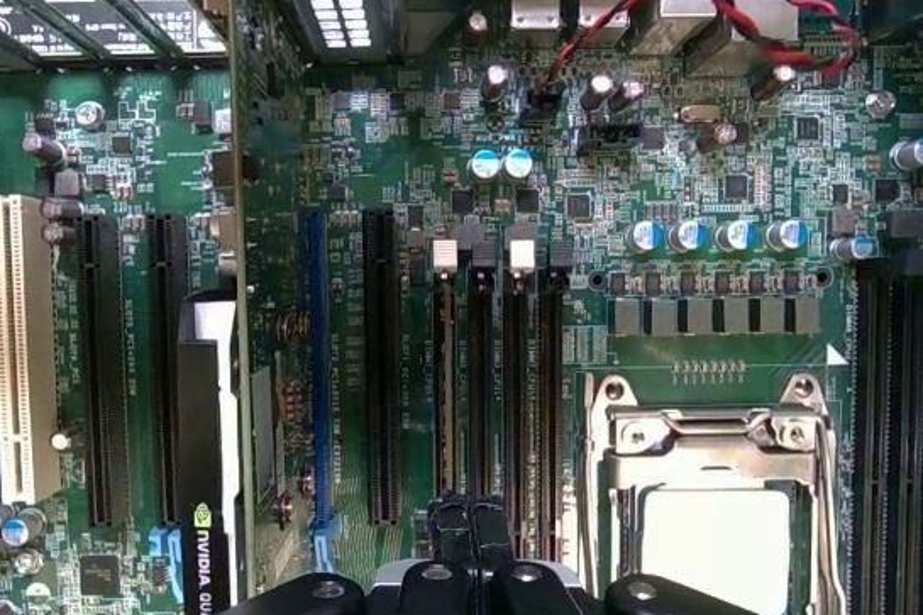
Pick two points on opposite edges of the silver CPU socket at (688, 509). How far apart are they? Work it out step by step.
Real size ≈ 7.3 cm
Edge pixels: (588, 510), (833, 508)
Size in the image = √((833 − 588)² + (510 − 508)²) = 245 px
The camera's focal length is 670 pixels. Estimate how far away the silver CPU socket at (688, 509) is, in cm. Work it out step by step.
Depth = focal length × real size ÷ size in the image = 670 × 7.3 ÷ 245 = 20.0 cm
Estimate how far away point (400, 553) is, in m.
0.201
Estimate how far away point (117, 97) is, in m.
0.194
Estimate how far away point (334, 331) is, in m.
0.198
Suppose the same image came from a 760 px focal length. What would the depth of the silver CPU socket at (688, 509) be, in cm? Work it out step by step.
Depth = focal length × real size ÷ size in the image = 760 × 7.3 ÷ 245 = 22.6 cm
